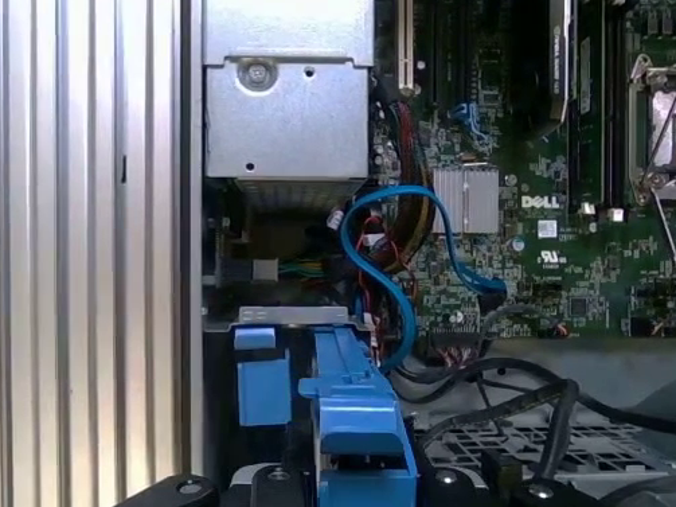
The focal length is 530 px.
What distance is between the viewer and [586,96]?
35.8 cm

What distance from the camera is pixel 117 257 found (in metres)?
0.35

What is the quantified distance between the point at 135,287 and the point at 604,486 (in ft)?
1.00

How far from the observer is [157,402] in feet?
1.15

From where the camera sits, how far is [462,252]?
1.192 ft

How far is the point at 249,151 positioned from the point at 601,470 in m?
0.26

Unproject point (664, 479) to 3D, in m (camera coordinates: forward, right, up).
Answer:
(0.256, 0.155, -0.108)

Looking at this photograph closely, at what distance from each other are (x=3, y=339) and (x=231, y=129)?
25.2cm

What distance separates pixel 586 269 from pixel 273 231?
0.22m

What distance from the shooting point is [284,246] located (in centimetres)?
34.3

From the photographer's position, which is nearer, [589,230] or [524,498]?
[524,498]

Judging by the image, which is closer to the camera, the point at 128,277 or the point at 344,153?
the point at 344,153

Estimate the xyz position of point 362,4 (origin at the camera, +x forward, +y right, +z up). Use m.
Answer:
(0.210, 0.009, 0.096)

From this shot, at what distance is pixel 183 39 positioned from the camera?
20.1 centimetres

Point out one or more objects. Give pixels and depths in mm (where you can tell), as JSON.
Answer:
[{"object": "green motherboard", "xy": [548, 218], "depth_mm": 371}, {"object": "thin blue cable", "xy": [440, 214]}]

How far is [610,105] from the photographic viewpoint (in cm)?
36.7

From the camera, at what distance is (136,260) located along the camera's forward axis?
0.35m

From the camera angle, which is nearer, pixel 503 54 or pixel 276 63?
pixel 276 63
